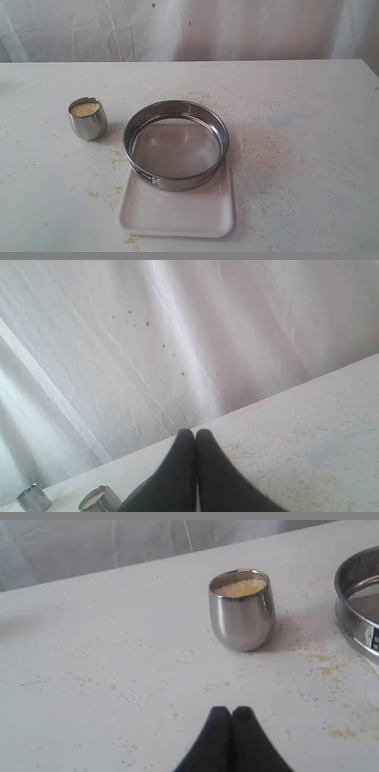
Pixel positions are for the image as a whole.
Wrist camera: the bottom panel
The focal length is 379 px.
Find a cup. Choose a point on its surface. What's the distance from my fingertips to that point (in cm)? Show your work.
Where the fingertips would meet: at (231, 734), depth ≈ 12.0 cm
Cup: at (242, 615), depth ≈ 38.6 cm
Forward = object depth − fingertip depth = 38.6 − 12.0 = 26.6 cm
Right of the fingertips ≈ 1.6 cm
Down from the fingertips ≈ -5.0 cm
Straight-line distance = √(forward² + right² + down²) = √(26.6² + 1.6² + (-5.0)²) = 27.1 cm
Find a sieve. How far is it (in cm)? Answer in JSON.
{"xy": [353, 615], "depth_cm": 36.4}
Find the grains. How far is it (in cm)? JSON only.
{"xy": [241, 587], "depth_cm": 41.8}
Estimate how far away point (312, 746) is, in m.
0.309
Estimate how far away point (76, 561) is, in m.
0.757
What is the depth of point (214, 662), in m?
0.420
